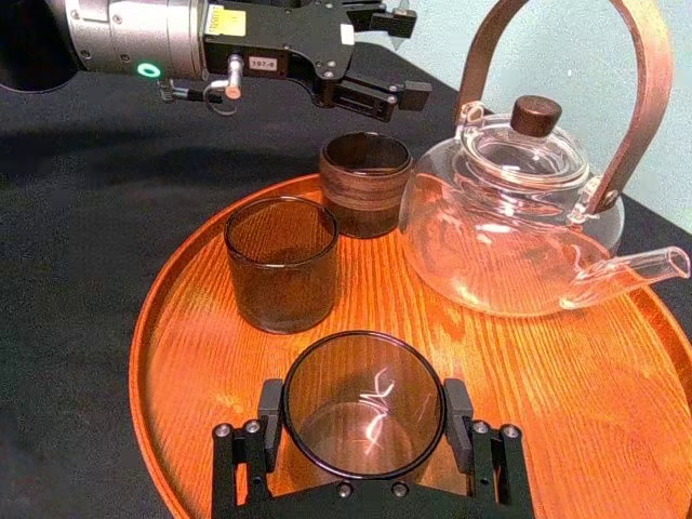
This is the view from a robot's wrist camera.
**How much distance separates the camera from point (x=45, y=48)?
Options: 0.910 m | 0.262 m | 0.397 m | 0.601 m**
0.262 m

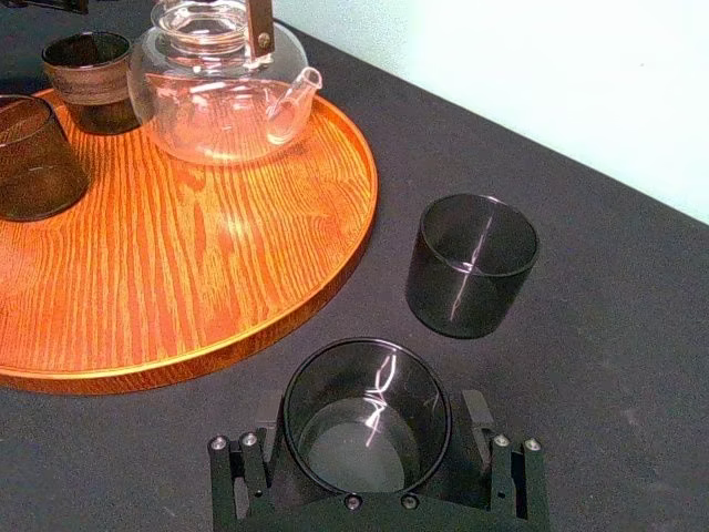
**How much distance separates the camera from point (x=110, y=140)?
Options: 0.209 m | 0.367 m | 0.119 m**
0.367 m

